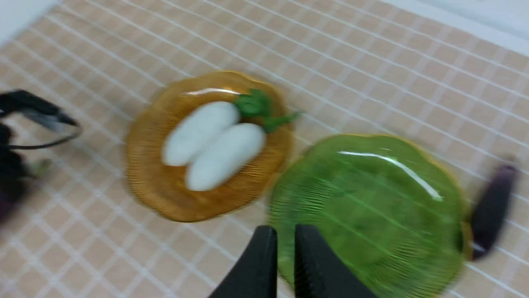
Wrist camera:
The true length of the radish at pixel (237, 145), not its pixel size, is 120 mm.
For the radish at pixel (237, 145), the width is 49 mm.
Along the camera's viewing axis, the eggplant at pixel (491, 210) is 417 mm out.
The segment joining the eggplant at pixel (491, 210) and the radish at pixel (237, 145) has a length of 297 mm.
